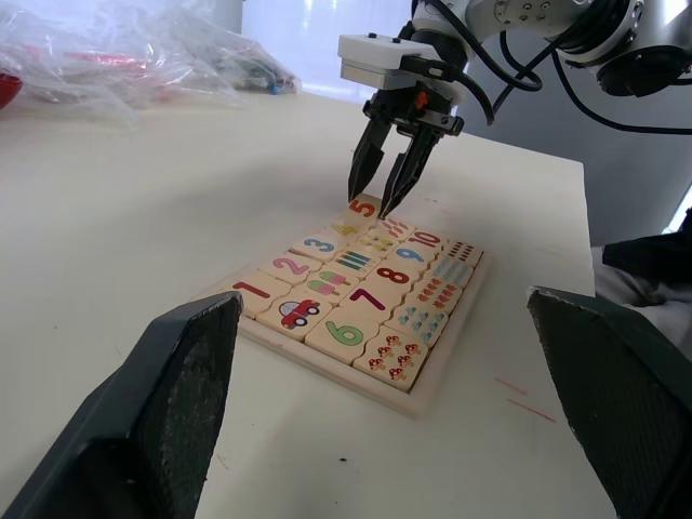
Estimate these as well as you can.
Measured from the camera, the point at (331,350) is 20.2 cm away.
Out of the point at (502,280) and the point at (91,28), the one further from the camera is the point at (91,28).
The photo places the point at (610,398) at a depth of 7.2 cm.
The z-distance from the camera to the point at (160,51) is 58.8 cm.
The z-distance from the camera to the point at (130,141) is 43.2 cm.
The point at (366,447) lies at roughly 16.2 cm from the camera.
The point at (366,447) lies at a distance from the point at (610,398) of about 10.9 cm.
